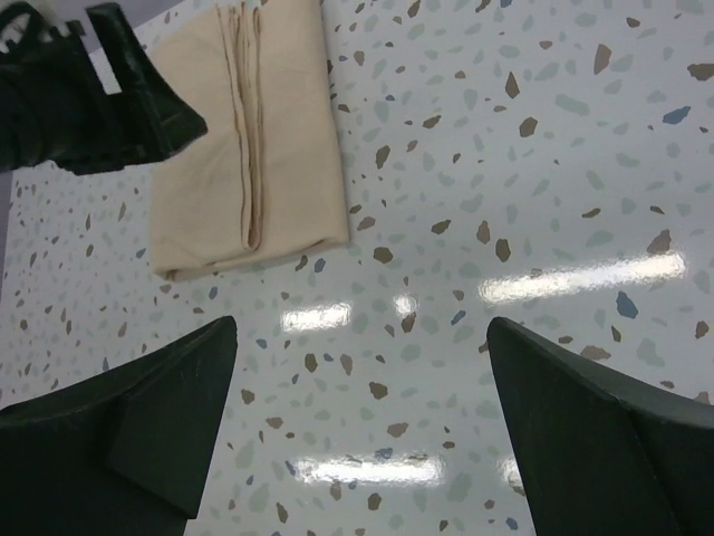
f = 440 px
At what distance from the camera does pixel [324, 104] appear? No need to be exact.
45 cm.
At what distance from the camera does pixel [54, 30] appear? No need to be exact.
27 cm.
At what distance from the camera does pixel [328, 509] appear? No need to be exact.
41 cm.
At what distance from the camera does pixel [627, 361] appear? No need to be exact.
33 cm.
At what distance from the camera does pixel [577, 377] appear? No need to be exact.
9 cm.
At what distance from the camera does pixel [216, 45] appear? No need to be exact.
50 cm.
